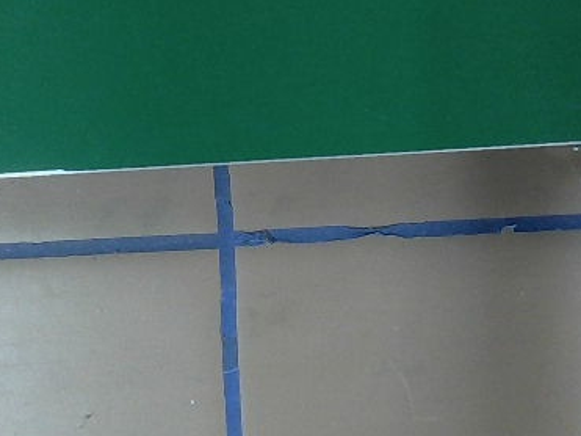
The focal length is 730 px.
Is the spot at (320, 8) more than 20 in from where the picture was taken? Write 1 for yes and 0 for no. 0
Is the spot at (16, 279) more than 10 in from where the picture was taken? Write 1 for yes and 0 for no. 1
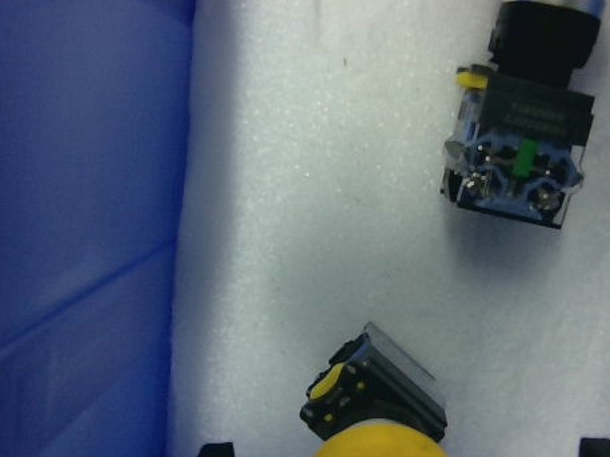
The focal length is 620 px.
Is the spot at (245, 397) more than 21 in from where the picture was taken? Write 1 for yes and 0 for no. 0
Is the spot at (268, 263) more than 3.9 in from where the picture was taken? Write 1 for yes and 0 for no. 1
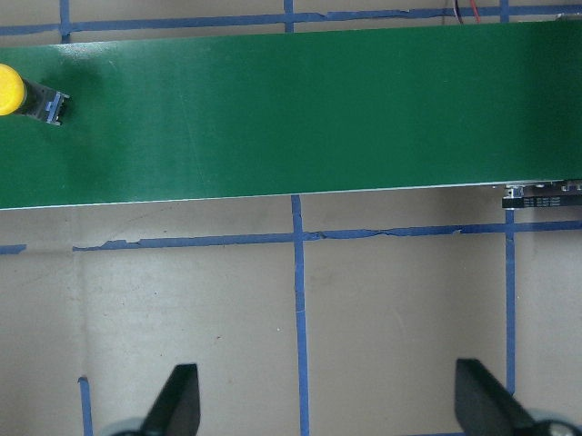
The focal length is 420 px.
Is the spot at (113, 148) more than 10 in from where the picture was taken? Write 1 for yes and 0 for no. 1
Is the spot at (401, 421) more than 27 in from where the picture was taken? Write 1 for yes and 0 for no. 0
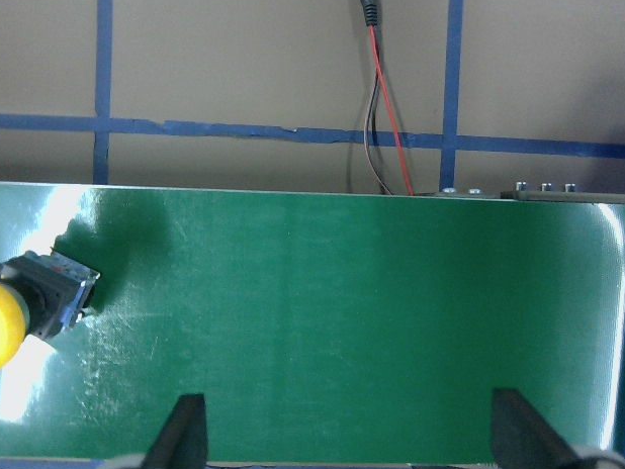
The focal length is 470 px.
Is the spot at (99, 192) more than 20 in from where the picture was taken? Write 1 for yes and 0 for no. 0
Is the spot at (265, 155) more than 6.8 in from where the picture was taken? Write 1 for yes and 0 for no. 1
